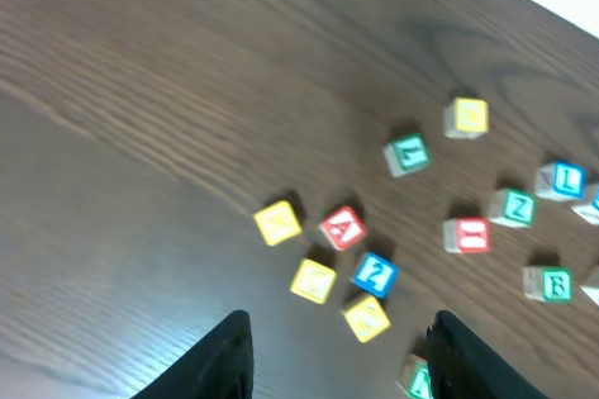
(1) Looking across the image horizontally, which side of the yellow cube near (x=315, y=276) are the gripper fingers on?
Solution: right
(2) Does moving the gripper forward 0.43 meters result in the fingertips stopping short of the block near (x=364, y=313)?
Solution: nope
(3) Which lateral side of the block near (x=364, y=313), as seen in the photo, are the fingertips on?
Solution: left
